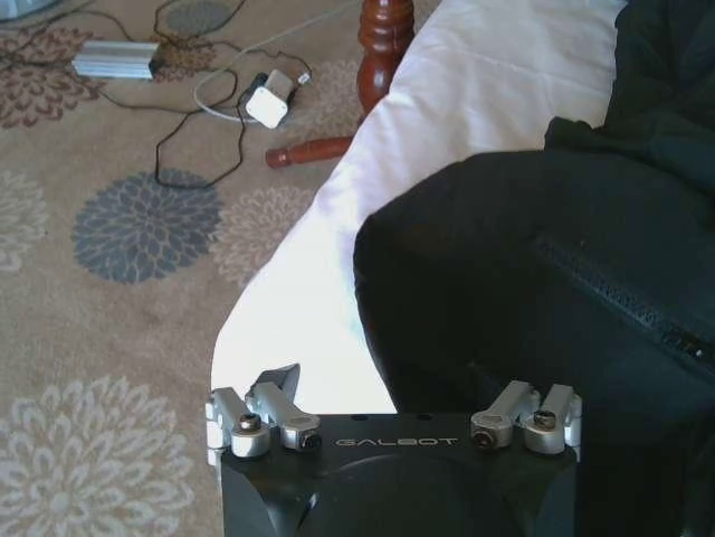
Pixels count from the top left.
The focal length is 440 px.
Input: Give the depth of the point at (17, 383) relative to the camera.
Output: 889mm.
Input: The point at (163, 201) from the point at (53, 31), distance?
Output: 997mm.
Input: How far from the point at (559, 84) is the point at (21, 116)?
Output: 1543mm.
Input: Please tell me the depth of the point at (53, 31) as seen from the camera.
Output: 1576mm.
